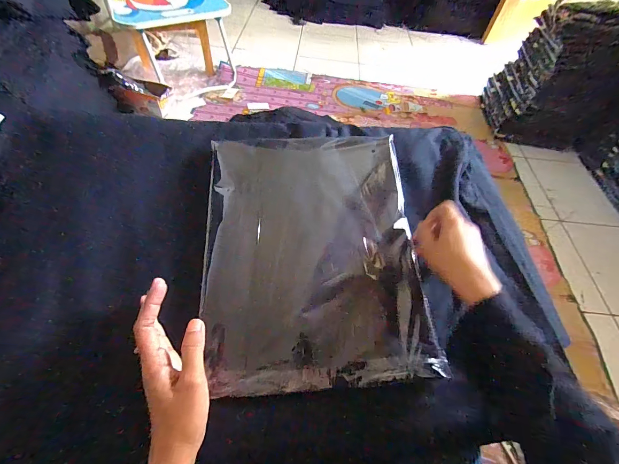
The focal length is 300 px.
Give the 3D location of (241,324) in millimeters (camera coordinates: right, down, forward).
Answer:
(-77, 105, 341)

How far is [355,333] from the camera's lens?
33.5 cm

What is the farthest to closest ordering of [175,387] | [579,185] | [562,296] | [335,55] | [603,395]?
[335,55] → [579,185] → [562,296] → [603,395] → [175,387]

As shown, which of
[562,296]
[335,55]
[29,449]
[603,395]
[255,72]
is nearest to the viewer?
[29,449]

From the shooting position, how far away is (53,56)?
75.4 centimetres

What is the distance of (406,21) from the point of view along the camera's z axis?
5.463ft

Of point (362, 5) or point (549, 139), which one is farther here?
point (362, 5)

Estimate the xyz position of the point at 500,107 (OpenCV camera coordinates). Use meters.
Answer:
(0.713, -0.465, 1.126)

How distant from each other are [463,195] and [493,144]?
2.829 ft

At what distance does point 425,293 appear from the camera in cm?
36.9

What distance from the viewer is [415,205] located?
43.9 centimetres

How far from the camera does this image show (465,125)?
119.4 centimetres

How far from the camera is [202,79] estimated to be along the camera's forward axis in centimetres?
120.8

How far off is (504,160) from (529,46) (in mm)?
406

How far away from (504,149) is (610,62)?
34.2 cm

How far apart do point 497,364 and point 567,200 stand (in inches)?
41.53

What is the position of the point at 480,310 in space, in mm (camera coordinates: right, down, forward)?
(223, 103, 392)

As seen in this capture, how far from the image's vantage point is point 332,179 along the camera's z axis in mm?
410

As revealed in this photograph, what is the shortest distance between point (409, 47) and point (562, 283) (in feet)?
4.50

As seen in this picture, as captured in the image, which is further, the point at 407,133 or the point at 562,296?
the point at 562,296

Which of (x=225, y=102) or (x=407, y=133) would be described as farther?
(x=225, y=102)

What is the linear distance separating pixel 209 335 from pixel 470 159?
0.46m

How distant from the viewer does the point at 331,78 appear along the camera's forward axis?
52.04 inches
